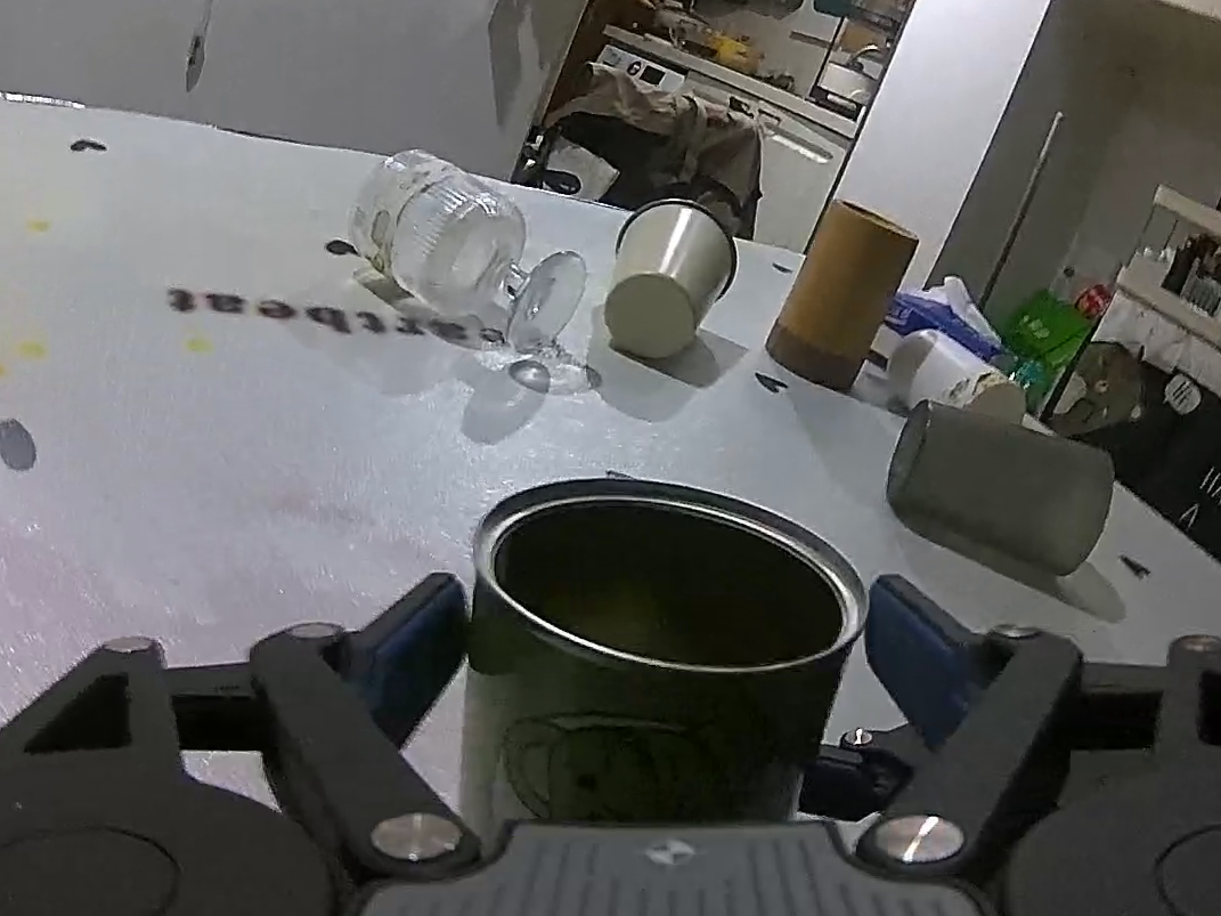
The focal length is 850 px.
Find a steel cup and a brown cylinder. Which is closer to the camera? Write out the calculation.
Steel cup: pixel (670, 278), depth ≈ 47.9 cm
Brown cylinder: pixel (841, 296), depth ≈ 56.8 cm
Depths: 47.9 < 56.8
Closer: steel cup
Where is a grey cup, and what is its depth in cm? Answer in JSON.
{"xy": [1001, 501], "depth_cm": 42.6}
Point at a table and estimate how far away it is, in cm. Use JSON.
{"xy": [157, 472], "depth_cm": 24.7}
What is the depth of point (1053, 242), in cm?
212.2
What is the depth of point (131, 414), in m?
0.265
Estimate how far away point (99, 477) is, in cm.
23.0
